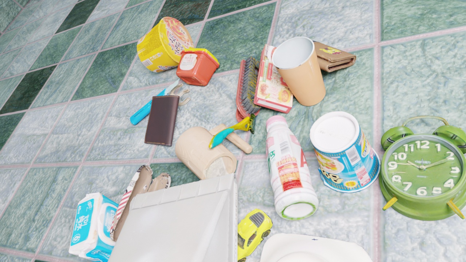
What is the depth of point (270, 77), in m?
0.69
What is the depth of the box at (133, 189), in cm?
67.7
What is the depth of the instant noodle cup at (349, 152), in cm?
51.4
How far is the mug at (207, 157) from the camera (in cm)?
66.5
